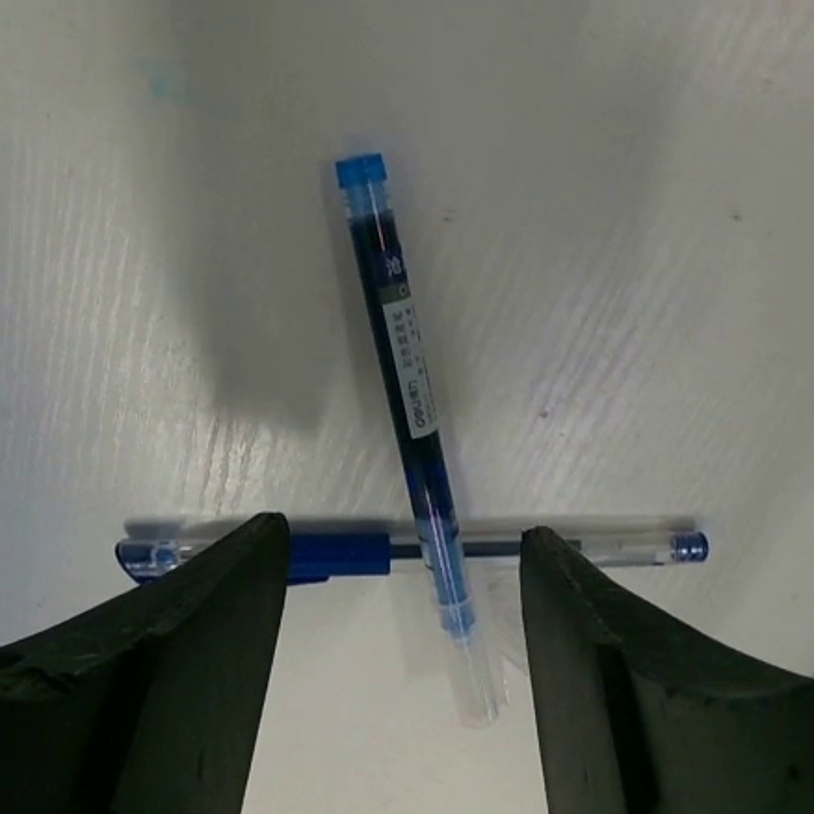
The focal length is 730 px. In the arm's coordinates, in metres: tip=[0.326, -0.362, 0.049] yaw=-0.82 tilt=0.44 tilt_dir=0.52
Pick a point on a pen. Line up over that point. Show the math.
Pen: pixel (361, 175)
Going straight down, the gripper lands at: (392, 467)
Offset right in the image ≈ -0.004 m
Offset up in the image ≈ 0.067 m
Image right, in the arm's axes = (cos(yaw), sin(yaw)) = (cos(-0.82), sin(-0.82)) = (0.682, -0.731)
Image up, in the arm's axes = (-sin(yaw), cos(yaw)) = (0.731, 0.682)
Move = offset right × image right + offset up × image up = -0.004 × (0.682, -0.731) + 0.067 × (0.731, 0.682) = (0.046, 0.049) m
Goal = tip + move = (0.326, -0.362) + (0.046, 0.049) = (0.372, -0.313) m
Length of the move = √(0.046² + 0.049²) = 0.067 m
Lined up before moving (within 0.02 m)? 0.067 ≥ 0.02, so no
